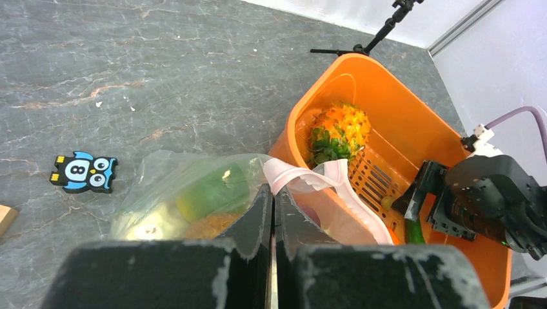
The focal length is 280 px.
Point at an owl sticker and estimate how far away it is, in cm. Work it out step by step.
Position in the image: (84, 173)
Edge pixels: (79, 192), (87, 153)
Size in the image = √((87 - 79)² + (192 - 153)²) = 40 px
True size ≈ 5.3 cm
Depth = focal length · true size / size in the image = 280 · 5.3 / 40 = 37.1 cm
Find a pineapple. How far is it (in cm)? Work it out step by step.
Position in the image: (340, 125)
Edge pixels: (310, 138), (370, 126)
Size in the image = √((370 - 310)² + (138 - 126)²) = 61 px
True size ≈ 10.4 cm
Depth = focal length · true size / size in the image = 280 · 10.4 / 61 = 47.7 cm
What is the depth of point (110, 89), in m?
0.441
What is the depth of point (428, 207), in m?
0.525
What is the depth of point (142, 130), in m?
0.434
